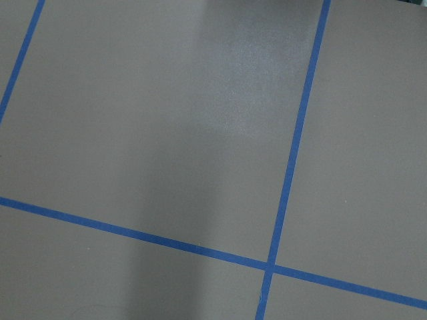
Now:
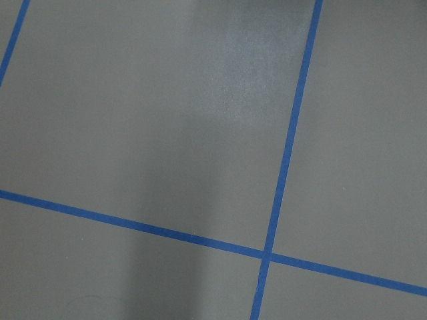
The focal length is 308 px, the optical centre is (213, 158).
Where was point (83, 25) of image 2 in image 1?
[91, 38]
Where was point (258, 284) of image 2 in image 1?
[261, 295]
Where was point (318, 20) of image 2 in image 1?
[322, 36]
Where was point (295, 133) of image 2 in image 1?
[298, 146]
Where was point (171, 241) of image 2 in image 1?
[176, 251]
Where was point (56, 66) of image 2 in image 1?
[65, 77]
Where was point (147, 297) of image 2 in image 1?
[151, 307]
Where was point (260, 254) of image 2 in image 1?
[263, 265]
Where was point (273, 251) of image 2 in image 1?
[276, 263]
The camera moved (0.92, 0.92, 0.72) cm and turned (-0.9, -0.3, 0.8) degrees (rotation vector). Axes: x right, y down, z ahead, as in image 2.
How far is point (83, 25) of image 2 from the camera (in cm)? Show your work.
Same point in image 1: (91, 38)
Lens distortion: small
With the camera's turn undone = (91, 38) rotated by (0.9, 0.3, -0.8) degrees = (90, 34)
Shift in y = 34 − 25 = 9 px, too small to triangulate
Estimated depth ≈ 43.1 cm
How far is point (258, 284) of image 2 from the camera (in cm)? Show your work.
Same point in image 1: (261, 295)
Lens distortion: small
With the camera's turn undone = (261, 295) rotated by (0.9, 0.3, -0.8) degrees = (264, 289)
Shift in x = 264 − 258 = 6 px, too small to triangulate
Estimated depth ≈ 38.5 cm
